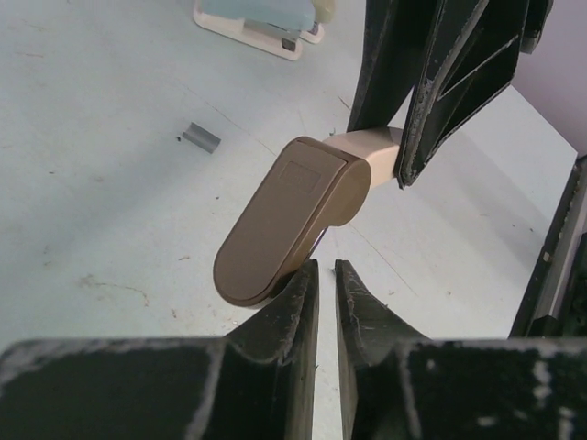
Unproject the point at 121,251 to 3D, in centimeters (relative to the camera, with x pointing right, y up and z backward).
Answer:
(-10.7, -2.0, -25.7)

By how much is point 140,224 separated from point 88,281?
4.8 cm

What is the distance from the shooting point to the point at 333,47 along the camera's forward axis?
0.438m

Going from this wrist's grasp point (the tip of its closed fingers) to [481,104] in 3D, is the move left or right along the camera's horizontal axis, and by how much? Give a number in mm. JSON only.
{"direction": "right", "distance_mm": 74}

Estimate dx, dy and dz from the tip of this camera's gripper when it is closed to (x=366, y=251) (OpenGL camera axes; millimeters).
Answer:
(49, -8, -179)

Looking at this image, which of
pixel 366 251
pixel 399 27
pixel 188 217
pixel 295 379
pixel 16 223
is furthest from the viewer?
pixel 366 251

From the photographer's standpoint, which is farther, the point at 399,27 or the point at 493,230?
the point at 493,230

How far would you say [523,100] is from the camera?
0.567 meters

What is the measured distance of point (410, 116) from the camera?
0.154 m

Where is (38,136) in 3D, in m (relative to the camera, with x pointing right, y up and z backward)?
(-0.164, 0.054, -0.271)

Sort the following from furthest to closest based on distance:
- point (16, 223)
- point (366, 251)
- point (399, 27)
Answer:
point (366, 251)
point (16, 223)
point (399, 27)

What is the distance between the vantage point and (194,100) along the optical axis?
0.332 meters

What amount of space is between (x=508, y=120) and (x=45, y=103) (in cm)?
52.8

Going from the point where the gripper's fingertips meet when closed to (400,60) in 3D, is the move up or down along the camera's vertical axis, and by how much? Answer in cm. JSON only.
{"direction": "up", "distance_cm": 9.0}

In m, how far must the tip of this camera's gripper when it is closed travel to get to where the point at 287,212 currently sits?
0.034

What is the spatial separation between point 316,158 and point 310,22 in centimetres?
28.6

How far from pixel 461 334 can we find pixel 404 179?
0.223 metres

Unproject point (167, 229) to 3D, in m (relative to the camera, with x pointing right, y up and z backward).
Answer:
(-0.084, -0.007, -0.274)

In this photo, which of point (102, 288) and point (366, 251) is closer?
point (102, 288)

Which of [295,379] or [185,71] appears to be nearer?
[295,379]

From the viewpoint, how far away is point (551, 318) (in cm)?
37.4

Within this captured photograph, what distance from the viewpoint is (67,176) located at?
26.6 cm

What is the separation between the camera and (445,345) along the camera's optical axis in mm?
33

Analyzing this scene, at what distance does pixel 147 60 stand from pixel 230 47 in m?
0.081

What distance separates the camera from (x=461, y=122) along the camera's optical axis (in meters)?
0.173

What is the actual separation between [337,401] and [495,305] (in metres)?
0.193

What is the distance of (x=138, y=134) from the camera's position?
29.9cm
